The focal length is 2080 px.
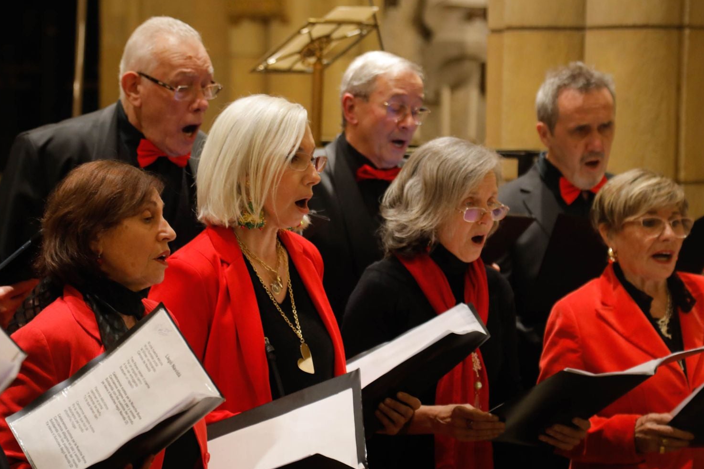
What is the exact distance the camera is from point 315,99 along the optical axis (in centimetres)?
1141

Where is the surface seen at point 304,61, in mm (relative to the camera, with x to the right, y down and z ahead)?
(-259, -952, 11423)

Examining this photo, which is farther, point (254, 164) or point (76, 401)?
point (254, 164)

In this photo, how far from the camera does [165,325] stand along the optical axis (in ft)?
12.3

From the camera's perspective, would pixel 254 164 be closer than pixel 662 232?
Yes

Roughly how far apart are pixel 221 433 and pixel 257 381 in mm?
351

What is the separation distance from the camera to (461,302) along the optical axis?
19.6ft

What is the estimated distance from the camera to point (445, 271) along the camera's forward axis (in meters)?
6.03

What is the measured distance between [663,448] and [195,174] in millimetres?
2268

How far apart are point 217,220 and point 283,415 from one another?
0.85 metres

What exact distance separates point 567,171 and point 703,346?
238cm

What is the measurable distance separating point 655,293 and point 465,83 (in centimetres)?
846

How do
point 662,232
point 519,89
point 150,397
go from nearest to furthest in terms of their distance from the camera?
point 150,397, point 662,232, point 519,89

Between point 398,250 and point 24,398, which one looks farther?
point 398,250

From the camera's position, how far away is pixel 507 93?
10561mm

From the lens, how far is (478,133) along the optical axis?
14.6 metres

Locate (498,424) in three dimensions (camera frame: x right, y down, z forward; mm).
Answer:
(377, 489, 5350)

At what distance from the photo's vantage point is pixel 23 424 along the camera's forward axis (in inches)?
146

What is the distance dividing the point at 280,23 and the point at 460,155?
813 cm

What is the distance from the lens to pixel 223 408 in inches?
192

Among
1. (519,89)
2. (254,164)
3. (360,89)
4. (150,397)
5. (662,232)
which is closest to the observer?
(150,397)

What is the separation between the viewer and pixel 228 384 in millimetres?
4864

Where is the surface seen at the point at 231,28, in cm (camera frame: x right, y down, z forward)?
(-82, -141, 1413)
